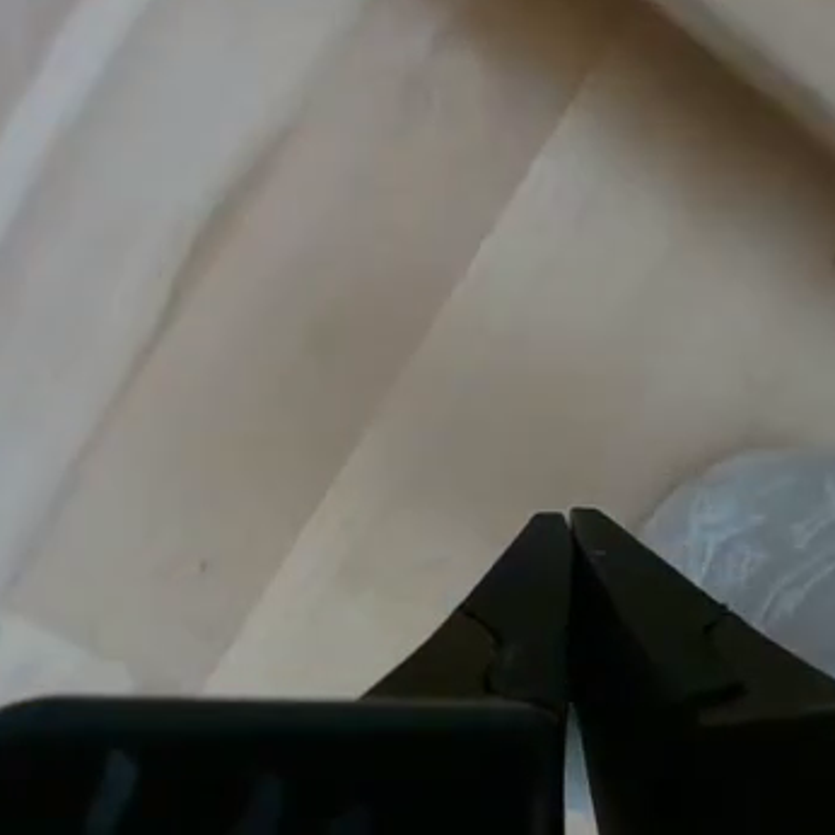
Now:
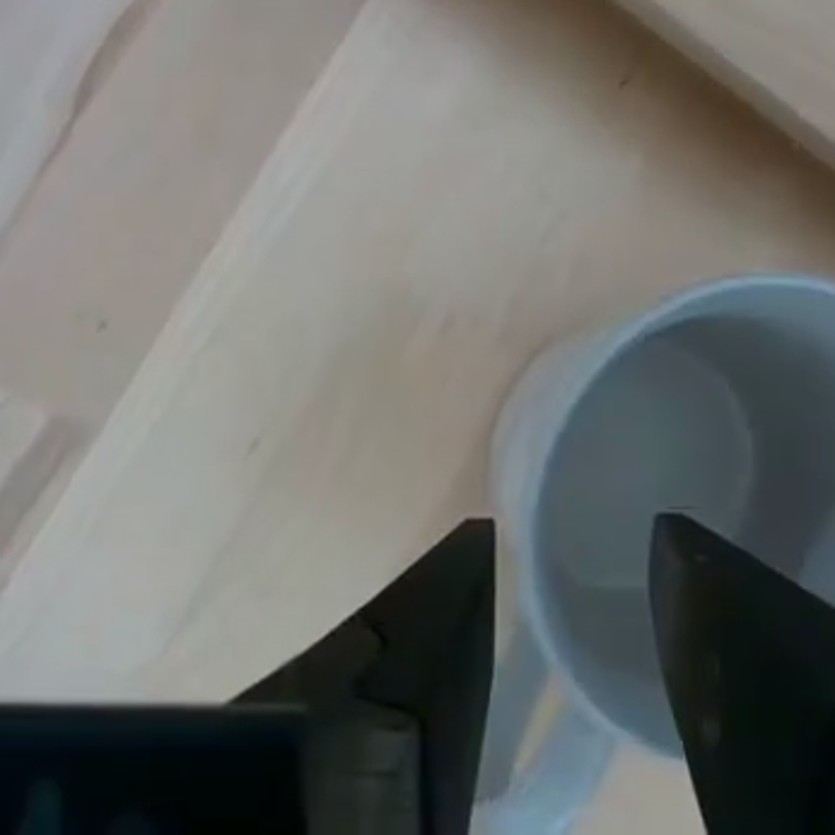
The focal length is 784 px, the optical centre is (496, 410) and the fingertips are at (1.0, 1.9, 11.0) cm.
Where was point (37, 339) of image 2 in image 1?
[121, 587]
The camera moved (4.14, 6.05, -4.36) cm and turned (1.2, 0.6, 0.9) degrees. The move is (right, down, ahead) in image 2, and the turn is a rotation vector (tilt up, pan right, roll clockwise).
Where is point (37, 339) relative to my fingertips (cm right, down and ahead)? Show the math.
In image 1: (121, 587)
Lens distortion: small
Without the rotation = (121, 587) rotated by (-1.2, -0.6, -0.9) degrees = (112, 611)
Disparity in y = 611 - 339 = 272 px
Pixels from centre = 611 - 410 = 201 px
Depth = (focal length · move down - pixels from centre · move ahead) / disparity = (784 · 6.05 - 201 · (-4.36)) / 272 = (4743.2 - (-876.36)) / 272 = 5619.56 / 272 = 20.7 cm
Right of the camera ≈ -12.3 cm
Down from the camera ≈ -1.9 cm
From the fingertips = (right, down, depth) - fingertips = (-12.3, -1.9, 20.7) - (1.0, 1.9, 11.0) = (-13.3, -3.8, 9.7) cm
Would closing now pinch that exact spot? no
